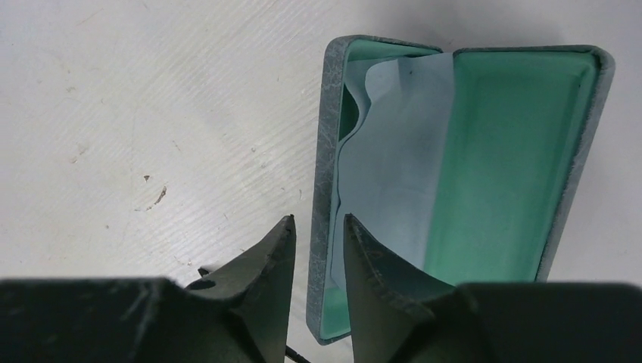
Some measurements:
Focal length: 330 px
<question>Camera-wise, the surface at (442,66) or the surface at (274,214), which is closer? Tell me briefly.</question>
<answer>The nearer one is the surface at (442,66).</answer>
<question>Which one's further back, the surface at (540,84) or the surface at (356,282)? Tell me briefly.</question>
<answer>Farther: the surface at (540,84)</answer>
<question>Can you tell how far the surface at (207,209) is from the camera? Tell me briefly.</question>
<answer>The depth is 23.3 cm.</answer>
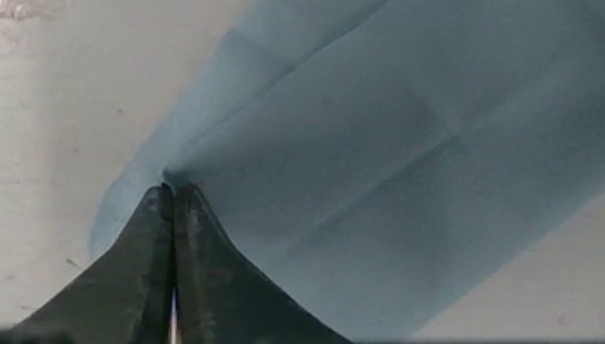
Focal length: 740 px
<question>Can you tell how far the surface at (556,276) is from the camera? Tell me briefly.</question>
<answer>The depth is 16.9 cm.</answer>
